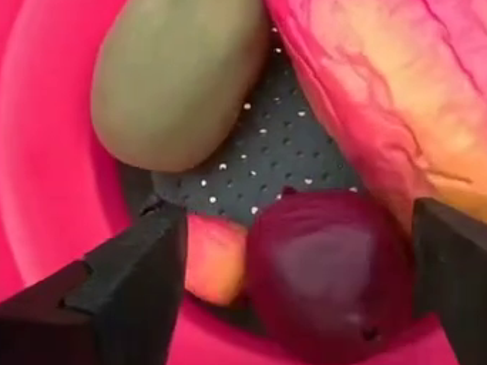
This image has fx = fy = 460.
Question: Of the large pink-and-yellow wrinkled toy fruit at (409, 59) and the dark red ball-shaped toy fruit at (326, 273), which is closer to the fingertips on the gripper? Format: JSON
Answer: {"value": "dark red ball-shaped toy fruit"}

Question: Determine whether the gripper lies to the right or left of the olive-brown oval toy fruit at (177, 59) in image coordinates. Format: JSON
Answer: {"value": "right"}

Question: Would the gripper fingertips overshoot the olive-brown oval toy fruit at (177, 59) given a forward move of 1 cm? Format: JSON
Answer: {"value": false}

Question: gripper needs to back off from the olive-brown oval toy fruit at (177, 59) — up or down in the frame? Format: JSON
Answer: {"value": "down"}

